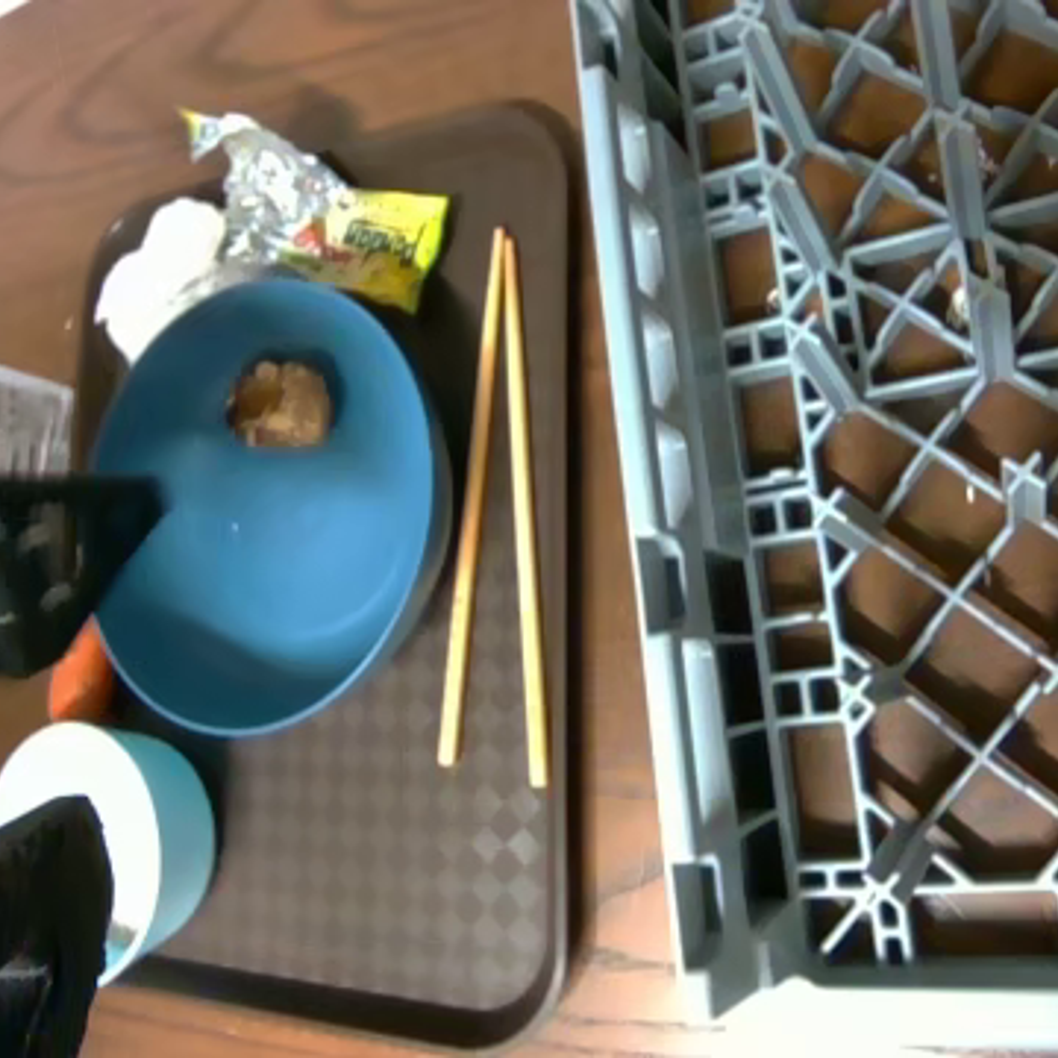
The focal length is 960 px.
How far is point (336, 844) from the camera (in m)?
0.430
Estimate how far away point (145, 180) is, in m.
0.541
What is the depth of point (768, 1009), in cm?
32.4
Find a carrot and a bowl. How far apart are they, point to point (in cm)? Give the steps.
Carrot: at (83, 700), depth ≈ 47.6 cm
Bowl: at (268, 598), depth ≈ 46.3 cm
Gap across the image ≈ 11.2 cm
Depth gap = 47.6 − 46.3 = 1.3 cm
Straight-line distance = √(gap across the image² + depth gap²) = √(11.2² + 1.3²) = 11.3 cm
